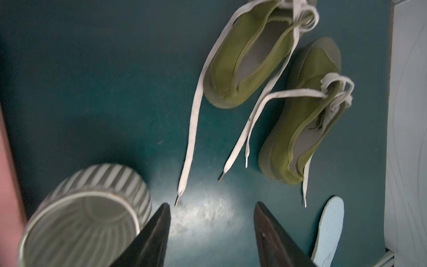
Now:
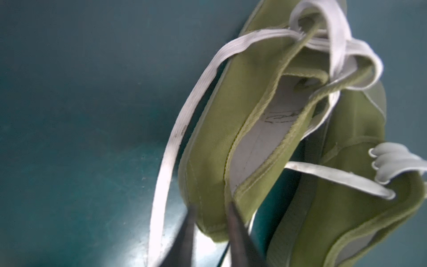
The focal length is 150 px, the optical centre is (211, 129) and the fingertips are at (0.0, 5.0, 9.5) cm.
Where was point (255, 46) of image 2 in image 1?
[255, 7]
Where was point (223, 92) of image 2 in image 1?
[235, 30]
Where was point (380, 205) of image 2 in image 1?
[320, 101]
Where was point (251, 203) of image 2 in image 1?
[247, 89]
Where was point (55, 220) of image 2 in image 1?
[141, 107]
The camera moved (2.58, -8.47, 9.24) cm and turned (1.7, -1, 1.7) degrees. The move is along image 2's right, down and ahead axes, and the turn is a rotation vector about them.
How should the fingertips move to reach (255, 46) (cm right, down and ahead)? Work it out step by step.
Same point in image 1: (255, 7)
Lens distortion: small, but non-square pixels can throw off triangulation
Depth: about 12.5 cm
Right of the camera: about 3.7 cm
Down from the camera: about -6.5 cm
Offset = (right, down, depth) - fingertips = (3.7, -6.5, 12.5) - (0.0, 5.0, 9.5) = (3.7, -11.5, 3.0) cm
Between the fingers? no
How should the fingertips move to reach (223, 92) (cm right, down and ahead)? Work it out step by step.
Same point in image 1: (235, 30)
Lens distortion: small, but non-square pixels can throw off triangulation
Depth: about 11.7 cm
Right of the camera: about 0.9 cm
Down from the camera: about -2.7 cm
Offset = (right, down, depth) - fingertips = (0.9, -2.7, 11.7) - (0.0, 5.0, 9.5) = (0.9, -7.7, 2.2) cm
Between the fingers? no
